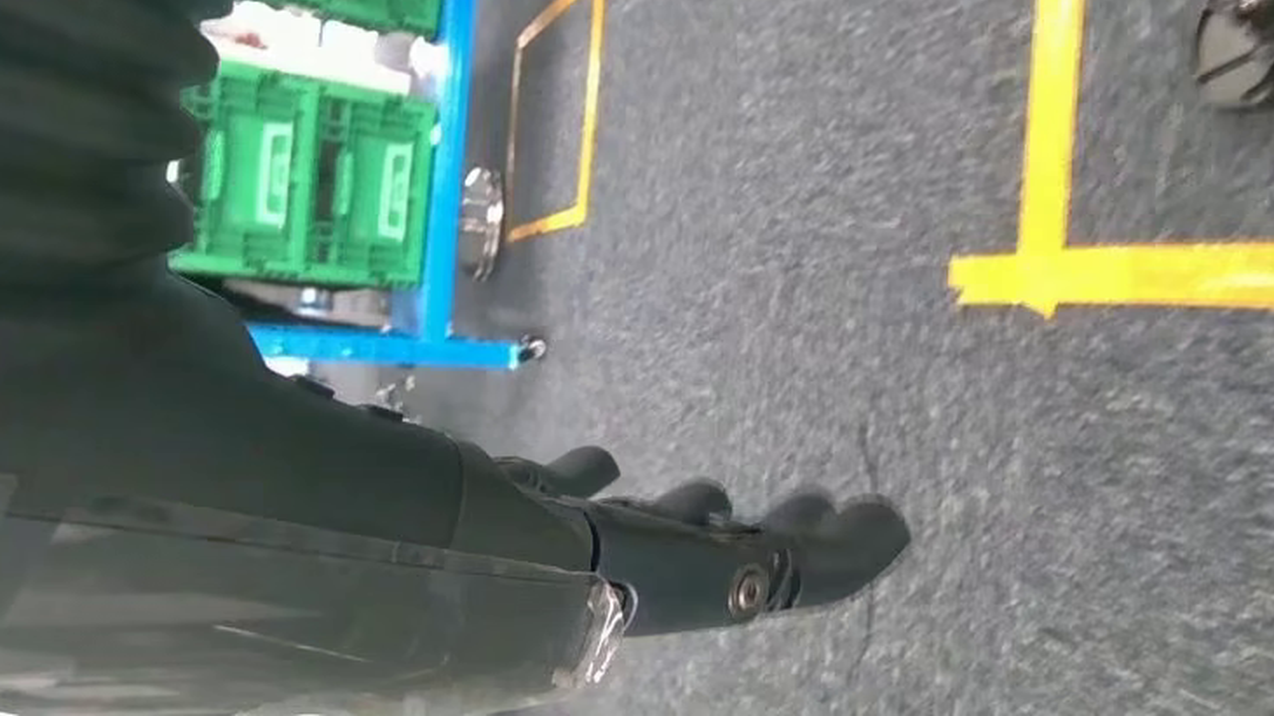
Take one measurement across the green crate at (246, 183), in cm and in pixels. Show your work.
True span ≈ 27.2 cm
Edges: (240, 276), (253, 69)
Apparent span = √((253 − 240)² + (276 − 69)²) = 207 px
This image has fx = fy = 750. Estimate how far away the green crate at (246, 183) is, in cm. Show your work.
Distance = focal length × true span / apparent span = 750 × 27.2 / 207 = 98.6 cm
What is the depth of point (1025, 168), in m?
0.453
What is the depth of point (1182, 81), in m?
0.380
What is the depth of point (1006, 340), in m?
0.456
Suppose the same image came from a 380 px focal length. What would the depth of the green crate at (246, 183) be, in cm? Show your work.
Distance = focal length × true span / apparent span = 380 × 27.2 / 207 = 49.9 cm
